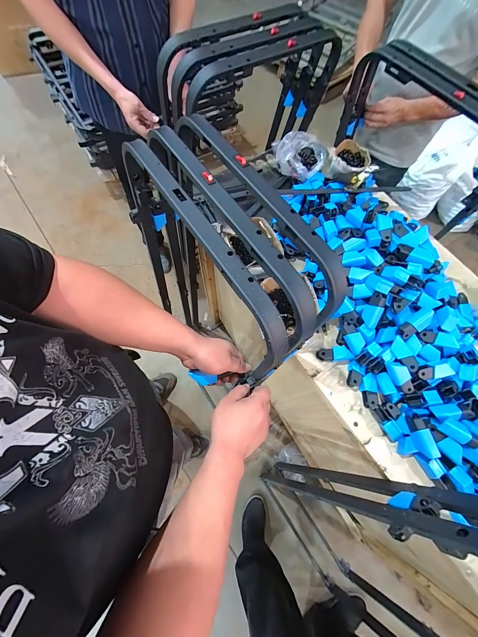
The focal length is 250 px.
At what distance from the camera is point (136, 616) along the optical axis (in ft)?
0.76

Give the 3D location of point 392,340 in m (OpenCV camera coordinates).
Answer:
(0.374, 0.054, 0.615)

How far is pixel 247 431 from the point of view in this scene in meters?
0.38

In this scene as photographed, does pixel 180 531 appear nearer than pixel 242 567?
Yes

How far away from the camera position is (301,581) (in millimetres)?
1076

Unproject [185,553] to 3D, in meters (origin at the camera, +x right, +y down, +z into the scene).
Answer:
(-0.057, 0.251, 0.268)

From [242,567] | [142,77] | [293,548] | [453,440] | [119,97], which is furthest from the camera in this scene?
[293,548]

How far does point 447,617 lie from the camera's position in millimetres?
1059

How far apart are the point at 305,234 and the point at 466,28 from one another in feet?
3.09

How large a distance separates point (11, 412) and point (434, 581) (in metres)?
1.15

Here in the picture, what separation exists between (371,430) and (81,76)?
1240 mm

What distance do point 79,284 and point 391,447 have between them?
69.9 cm

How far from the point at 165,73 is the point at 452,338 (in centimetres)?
95.6

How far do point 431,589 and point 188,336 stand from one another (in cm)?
104.4

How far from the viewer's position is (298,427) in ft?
3.58

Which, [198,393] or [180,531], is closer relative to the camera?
[180,531]

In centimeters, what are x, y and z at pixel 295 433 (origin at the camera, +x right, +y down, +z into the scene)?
(26.3, 53.6, 117.1)

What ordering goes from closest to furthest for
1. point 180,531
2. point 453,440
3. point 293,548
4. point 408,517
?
point 180,531 < point 408,517 < point 453,440 < point 293,548

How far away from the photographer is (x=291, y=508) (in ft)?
3.86

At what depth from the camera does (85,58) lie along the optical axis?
0.69 m

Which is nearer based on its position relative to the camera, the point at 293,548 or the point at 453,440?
the point at 453,440

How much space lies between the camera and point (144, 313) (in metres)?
0.39

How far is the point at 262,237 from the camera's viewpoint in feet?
1.19
